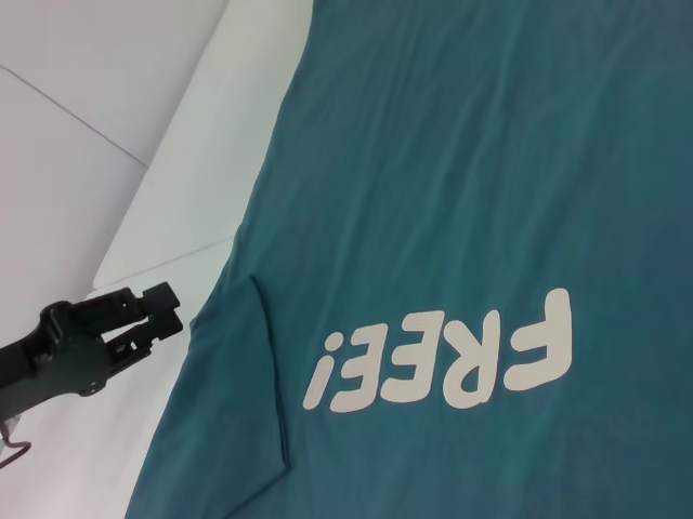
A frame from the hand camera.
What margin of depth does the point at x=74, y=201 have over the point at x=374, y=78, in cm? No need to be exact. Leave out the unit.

31

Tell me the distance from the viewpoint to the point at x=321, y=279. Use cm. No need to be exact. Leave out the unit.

46

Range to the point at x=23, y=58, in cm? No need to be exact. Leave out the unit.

84

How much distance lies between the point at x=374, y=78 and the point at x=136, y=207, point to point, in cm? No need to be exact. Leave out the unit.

44

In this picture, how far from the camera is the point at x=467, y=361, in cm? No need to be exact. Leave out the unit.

33

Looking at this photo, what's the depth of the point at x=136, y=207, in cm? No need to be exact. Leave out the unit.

88

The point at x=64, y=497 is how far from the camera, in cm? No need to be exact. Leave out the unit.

58

